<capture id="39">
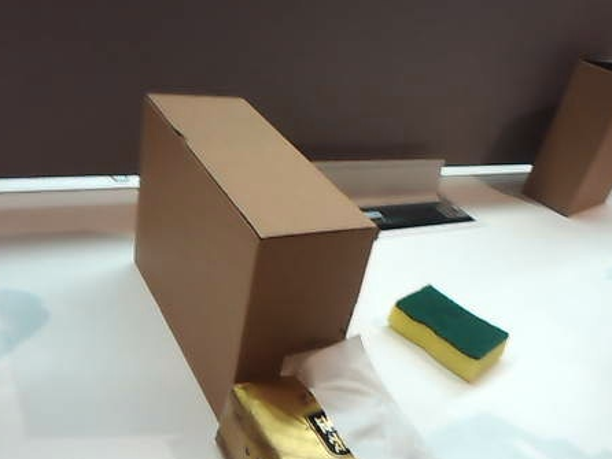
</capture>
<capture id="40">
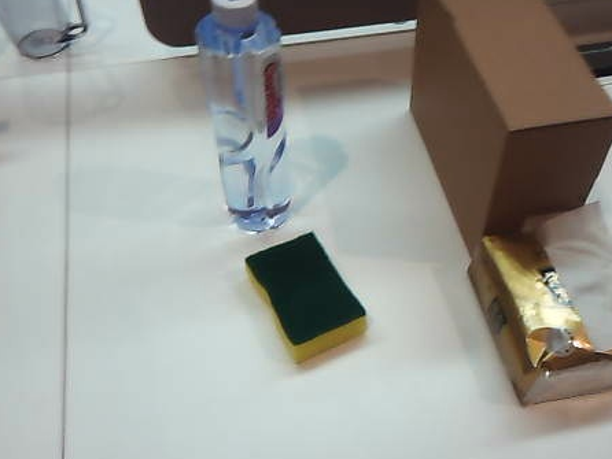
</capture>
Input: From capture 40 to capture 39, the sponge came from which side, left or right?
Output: Left.
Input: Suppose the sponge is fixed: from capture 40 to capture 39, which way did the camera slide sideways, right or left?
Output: Left.
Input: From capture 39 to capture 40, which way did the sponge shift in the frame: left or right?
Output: Left.
